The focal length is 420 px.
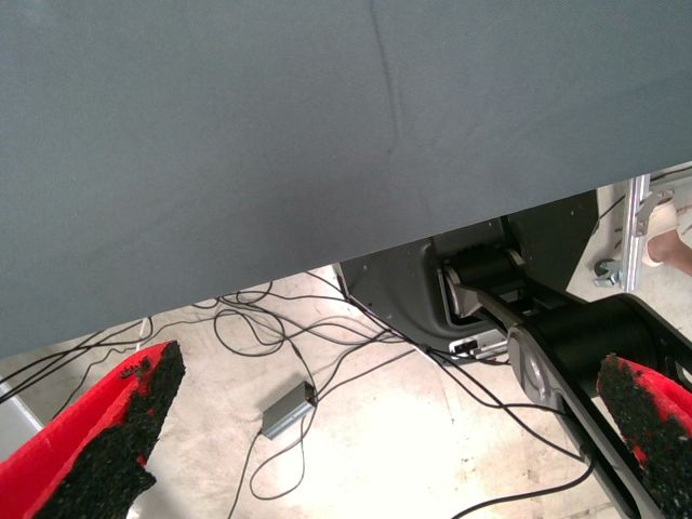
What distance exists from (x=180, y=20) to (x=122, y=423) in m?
0.226

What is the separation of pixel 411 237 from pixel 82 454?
0.855ft

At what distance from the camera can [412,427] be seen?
1.469 meters

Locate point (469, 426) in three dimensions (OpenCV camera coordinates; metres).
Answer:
(0.418, 0.579, 1.507)

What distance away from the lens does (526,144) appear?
0.287m

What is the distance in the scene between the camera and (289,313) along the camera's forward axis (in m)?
1.195

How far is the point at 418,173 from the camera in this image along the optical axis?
0.285 meters

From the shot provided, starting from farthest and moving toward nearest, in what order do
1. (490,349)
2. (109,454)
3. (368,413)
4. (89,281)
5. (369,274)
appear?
(368,413), (490,349), (369,274), (89,281), (109,454)

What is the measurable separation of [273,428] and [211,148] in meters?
1.226

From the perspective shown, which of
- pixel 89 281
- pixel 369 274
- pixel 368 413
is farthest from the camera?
pixel 368 413

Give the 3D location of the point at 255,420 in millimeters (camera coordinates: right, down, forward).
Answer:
(-315, 501, 1360)

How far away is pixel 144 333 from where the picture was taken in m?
1.151

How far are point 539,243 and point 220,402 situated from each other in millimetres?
1025

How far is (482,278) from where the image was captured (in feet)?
2.883

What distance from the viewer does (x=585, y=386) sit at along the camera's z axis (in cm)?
49.5

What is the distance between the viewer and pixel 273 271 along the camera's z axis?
0.993 feet

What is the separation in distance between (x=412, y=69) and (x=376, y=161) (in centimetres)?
5.9

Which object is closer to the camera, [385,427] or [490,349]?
[490,349]

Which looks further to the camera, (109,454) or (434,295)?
(434,295)

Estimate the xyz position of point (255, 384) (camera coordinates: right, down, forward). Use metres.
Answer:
(-0.299, 0.366, 1.293)

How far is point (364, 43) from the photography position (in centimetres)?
24.3

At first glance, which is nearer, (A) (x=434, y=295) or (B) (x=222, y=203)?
(B) (x=222, y=203)
